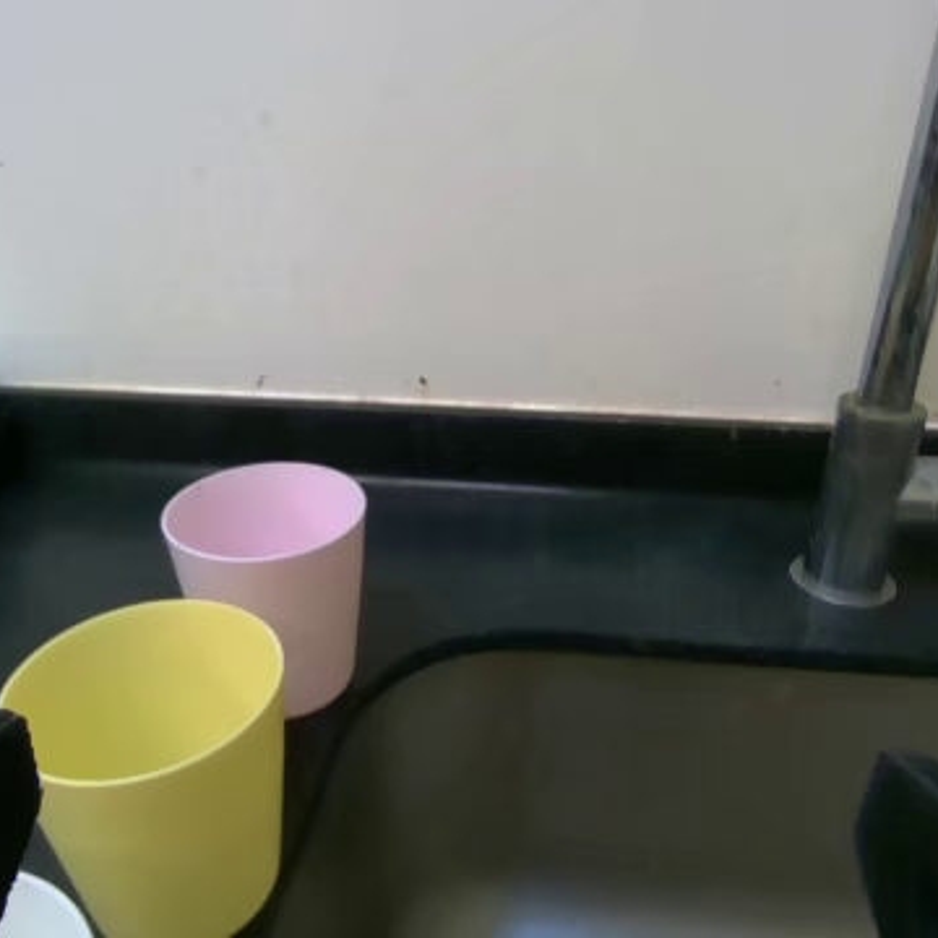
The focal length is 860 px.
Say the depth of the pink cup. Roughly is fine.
~35 cm
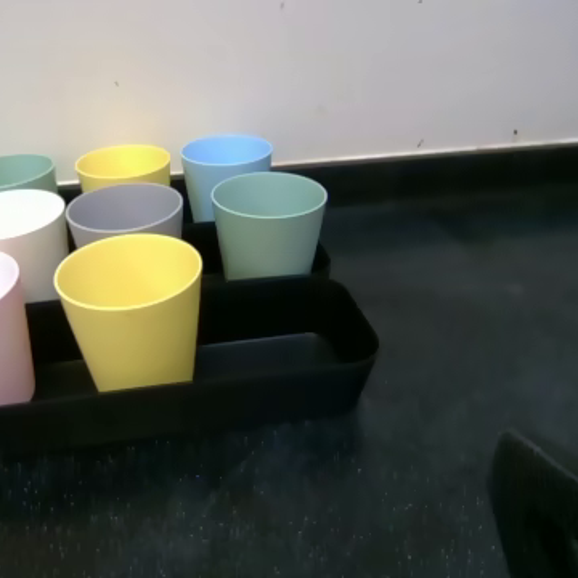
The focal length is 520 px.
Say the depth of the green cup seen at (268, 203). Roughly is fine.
~37 cm
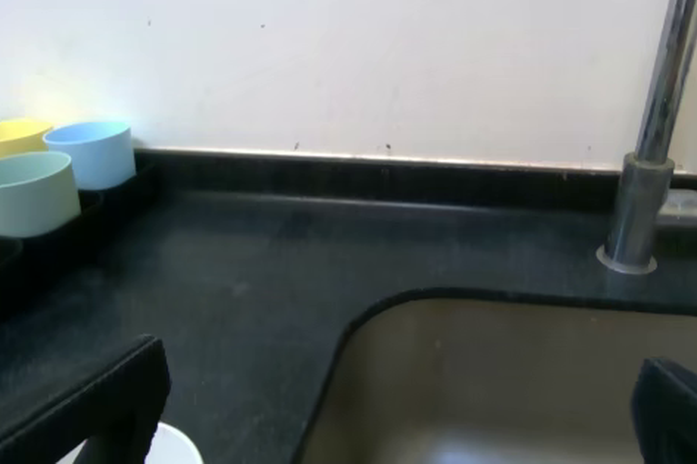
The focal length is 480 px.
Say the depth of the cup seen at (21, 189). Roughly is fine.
~37 cm
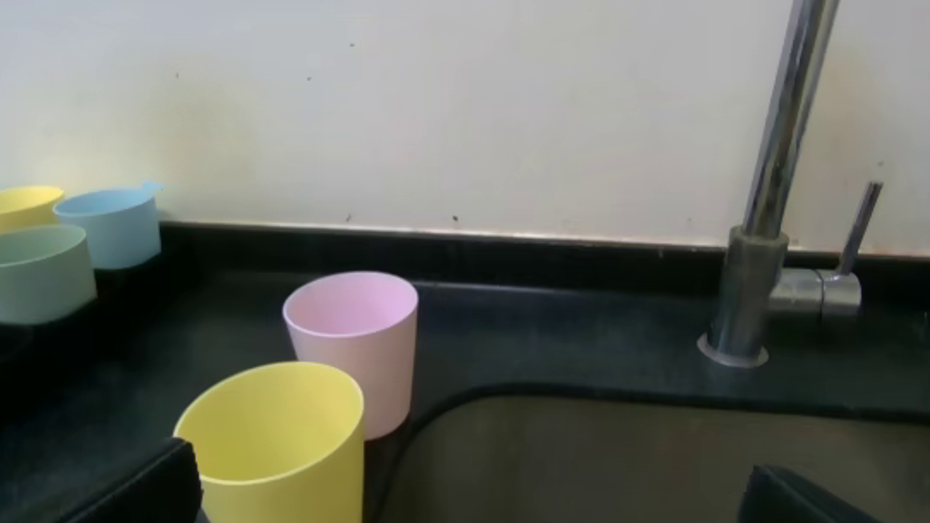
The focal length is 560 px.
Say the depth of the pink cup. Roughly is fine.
~36 cm
